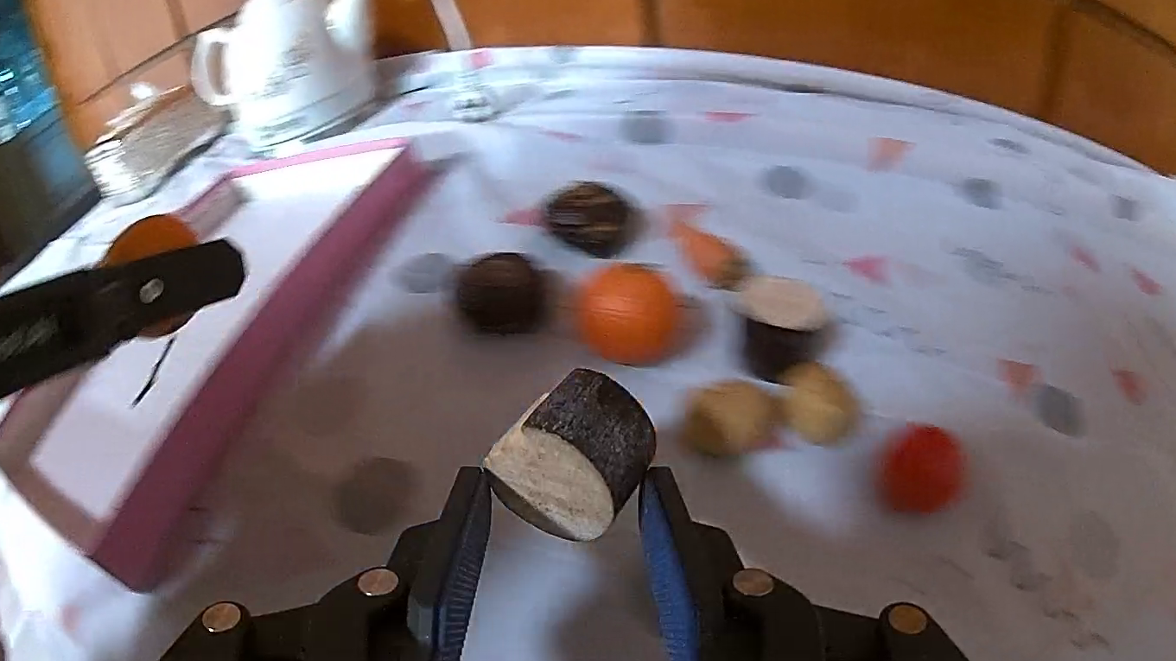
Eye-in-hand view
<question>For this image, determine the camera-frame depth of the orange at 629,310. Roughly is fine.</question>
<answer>187 mm</answer>
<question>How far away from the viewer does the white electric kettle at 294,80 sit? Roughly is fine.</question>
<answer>408 mm</answer>
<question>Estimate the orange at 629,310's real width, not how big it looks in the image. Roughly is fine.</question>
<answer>38 mm</answer>
